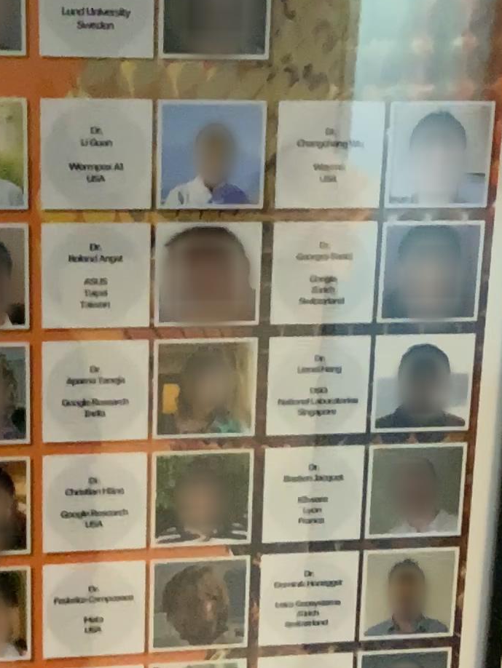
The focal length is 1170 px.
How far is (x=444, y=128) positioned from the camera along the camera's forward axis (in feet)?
2.53

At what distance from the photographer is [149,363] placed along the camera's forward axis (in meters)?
0.78

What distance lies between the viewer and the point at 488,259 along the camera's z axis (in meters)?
0.80

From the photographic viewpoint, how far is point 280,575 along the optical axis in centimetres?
84

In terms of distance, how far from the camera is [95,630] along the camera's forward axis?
830 millimetres

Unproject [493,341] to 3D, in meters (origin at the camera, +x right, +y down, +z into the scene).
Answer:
(0.17, 0.00, 0.82)

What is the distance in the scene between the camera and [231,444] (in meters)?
0.81

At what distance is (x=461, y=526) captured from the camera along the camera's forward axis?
857 mm

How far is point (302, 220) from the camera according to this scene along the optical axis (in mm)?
770

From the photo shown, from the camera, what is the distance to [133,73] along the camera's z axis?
723 mm

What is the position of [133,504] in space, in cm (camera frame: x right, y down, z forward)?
(-8, 12, 81)

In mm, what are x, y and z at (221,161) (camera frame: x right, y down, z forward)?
(-19, -111, 748)
